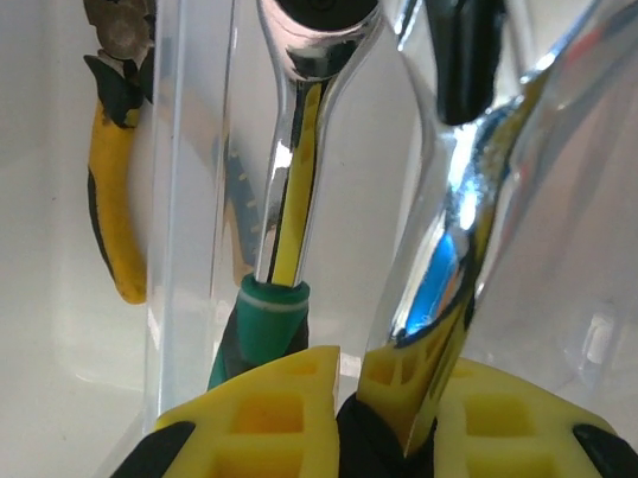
Quick check: is the hand left or right of the green-handled ratchet near (x=288, y=146) in the frame?
Answer:
Right.
Right or left — which way should the gripper go to line up with the pliers near (x=109, y=176)?
Answer:
Left.
Assess: does a 4cm forward motion of the gripper take the fingertips past the green-handled ratchet near (x=288, y=146)?
Answer:
Yes.
